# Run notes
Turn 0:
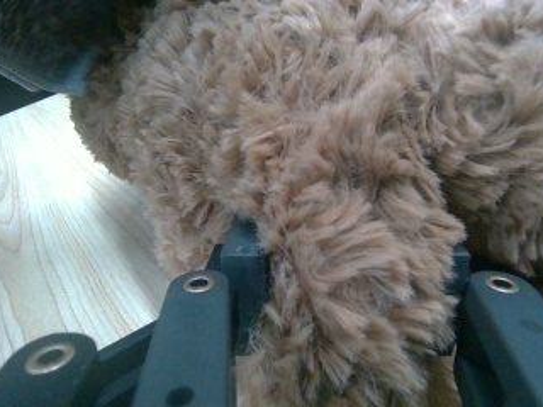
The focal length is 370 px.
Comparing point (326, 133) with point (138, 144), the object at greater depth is point (138, 144).
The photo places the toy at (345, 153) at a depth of 74 millimetres.
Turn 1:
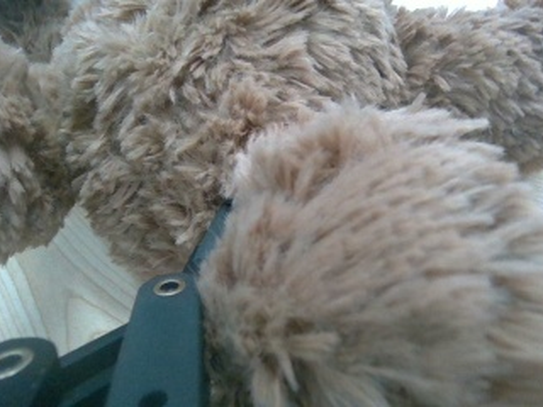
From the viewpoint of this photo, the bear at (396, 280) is 58 millimetres away.
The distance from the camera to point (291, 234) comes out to 70 millimetres.
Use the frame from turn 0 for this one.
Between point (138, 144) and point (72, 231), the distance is 144 millimetres.
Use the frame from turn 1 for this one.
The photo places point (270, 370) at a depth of 61 millimetres.
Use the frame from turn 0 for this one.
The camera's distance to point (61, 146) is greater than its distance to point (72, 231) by 109 millimetres.
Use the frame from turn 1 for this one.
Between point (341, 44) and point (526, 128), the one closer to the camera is point (341, 44).
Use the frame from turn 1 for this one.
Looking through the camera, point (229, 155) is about 95 millimetres away.
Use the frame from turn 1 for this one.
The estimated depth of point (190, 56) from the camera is 96 millimetres.
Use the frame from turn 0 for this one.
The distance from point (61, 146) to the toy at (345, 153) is 341 millimetres.
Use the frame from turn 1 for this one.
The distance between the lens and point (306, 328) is 60 millimetres.
